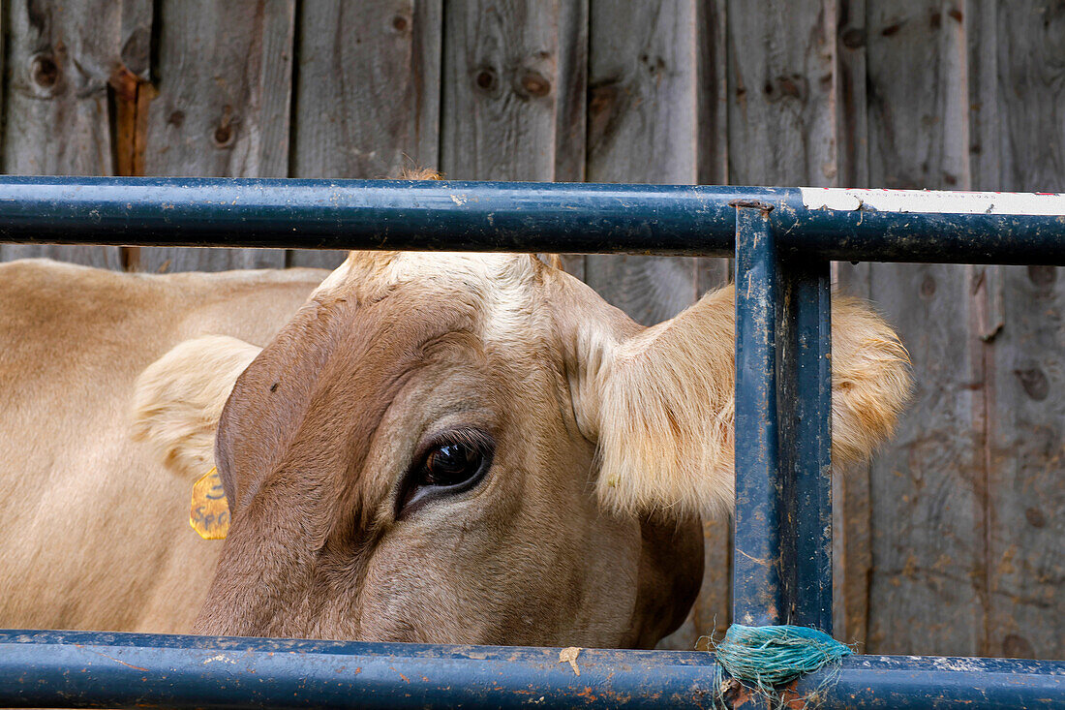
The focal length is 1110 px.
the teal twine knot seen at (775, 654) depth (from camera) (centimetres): 66.4
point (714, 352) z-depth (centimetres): 106.9
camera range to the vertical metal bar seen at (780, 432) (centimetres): 72.3
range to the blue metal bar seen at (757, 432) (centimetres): 70.7
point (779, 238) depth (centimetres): 72.4
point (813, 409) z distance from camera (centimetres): 75.1
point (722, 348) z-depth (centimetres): 106.0
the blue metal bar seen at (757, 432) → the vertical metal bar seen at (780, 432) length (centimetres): 2.5
